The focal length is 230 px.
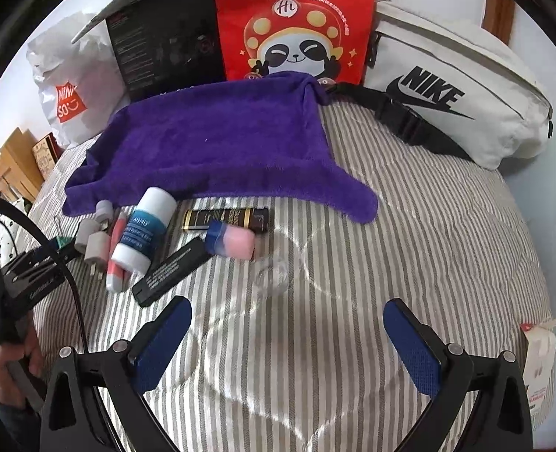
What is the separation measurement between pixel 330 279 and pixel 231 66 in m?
0.348

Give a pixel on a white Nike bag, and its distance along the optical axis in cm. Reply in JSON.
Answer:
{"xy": [456, 94], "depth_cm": 19.8}

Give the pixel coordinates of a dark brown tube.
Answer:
[226, 218]

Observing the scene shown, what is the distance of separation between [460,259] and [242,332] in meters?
0.211

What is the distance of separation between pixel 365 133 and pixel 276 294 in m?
0.236

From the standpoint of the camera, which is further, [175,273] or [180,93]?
[180,93]

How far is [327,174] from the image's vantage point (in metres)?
0.182

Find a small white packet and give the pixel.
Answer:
[538,355]

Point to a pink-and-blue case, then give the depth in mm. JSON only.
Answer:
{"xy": [229, 241], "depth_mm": 160}

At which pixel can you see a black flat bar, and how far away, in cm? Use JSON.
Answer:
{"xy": [172, 271], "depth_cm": 16.8}

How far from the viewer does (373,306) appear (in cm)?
15.4

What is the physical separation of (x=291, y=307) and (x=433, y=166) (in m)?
0.249

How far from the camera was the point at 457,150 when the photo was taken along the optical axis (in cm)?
24.1

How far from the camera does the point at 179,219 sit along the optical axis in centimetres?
20.6

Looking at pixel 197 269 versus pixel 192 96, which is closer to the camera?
pixel 197 269

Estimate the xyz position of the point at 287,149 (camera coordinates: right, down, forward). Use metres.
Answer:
(0.010, -0.086, 0.243)

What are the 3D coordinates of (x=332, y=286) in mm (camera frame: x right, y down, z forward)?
(42, 46, 165)

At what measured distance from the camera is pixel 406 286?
159 millimetres

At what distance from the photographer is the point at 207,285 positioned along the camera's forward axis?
0.561 ft

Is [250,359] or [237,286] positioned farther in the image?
[237,286]

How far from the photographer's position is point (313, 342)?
144 millimetres

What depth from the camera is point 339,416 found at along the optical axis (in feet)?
0.364

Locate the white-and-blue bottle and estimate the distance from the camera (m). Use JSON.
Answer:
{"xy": [145, 230], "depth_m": 0.169}
